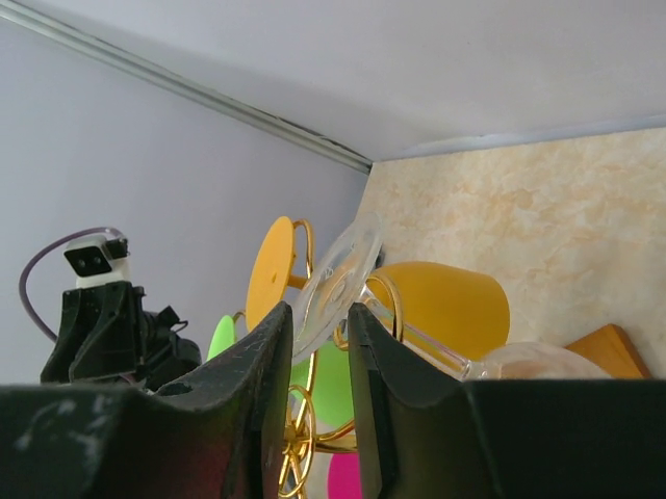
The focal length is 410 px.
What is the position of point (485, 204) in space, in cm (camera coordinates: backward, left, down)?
(-59.0, -22.1, -7.1)

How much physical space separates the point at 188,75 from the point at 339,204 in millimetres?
427

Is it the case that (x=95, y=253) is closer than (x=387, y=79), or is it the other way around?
(x=95, y=253)

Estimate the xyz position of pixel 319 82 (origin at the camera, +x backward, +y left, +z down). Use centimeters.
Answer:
(-63.5, 2.0, -26.6)

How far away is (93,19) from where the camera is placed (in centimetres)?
66.7

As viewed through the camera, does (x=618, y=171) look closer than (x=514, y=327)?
Yes

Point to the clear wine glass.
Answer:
[338, 274]

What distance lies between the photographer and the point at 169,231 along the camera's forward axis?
0.859 meters

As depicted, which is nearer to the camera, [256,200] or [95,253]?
[95,253]

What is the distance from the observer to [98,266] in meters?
0.459

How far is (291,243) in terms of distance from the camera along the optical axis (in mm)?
229

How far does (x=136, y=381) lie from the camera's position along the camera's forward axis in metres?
0.467

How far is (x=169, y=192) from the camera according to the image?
84.7cm

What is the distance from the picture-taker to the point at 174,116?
2.721 feet

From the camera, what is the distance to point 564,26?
0.346 meters

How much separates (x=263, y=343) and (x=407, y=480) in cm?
5.0

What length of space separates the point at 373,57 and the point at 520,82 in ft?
0.584

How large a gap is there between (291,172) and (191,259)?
11.67 inches
